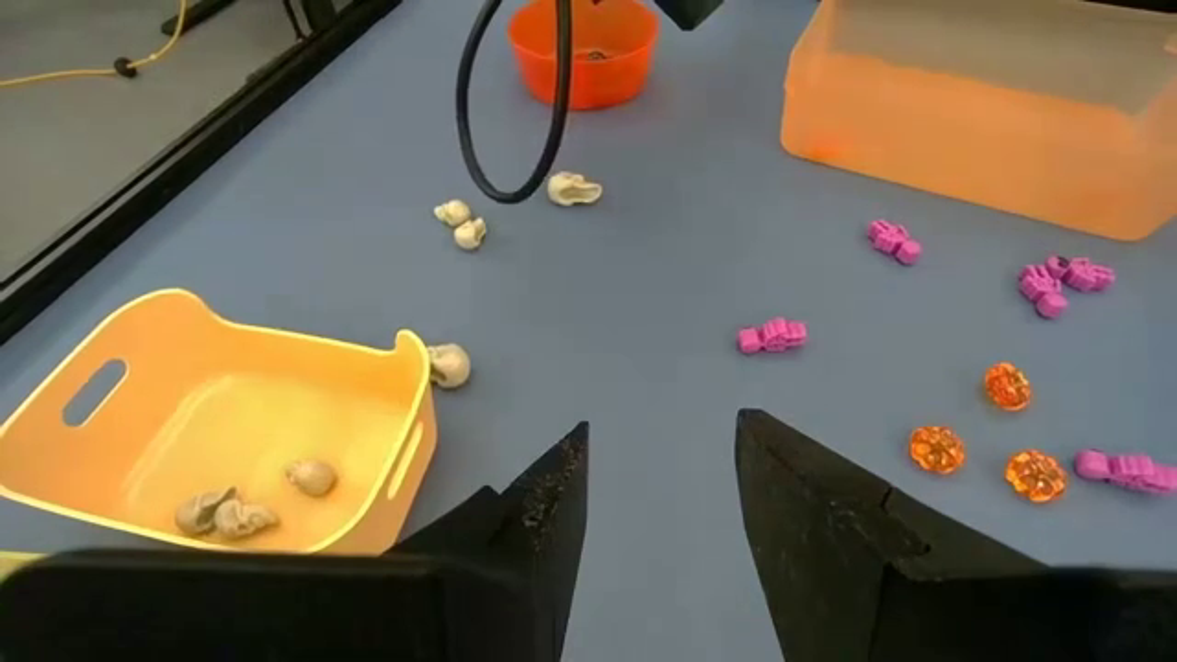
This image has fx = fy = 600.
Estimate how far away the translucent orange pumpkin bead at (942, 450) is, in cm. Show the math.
True span ≈ 2.5 cm
Edge pixels: (909, 450), (964, 450)
Span in pixels = 964 - 909 = 55 px
Distance from the camera = focal length · true span / span in pixels = 600 · 2.5 / 55 = 27.3 cm
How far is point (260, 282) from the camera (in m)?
0.356
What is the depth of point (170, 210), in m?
0.398
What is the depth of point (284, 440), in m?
0.287
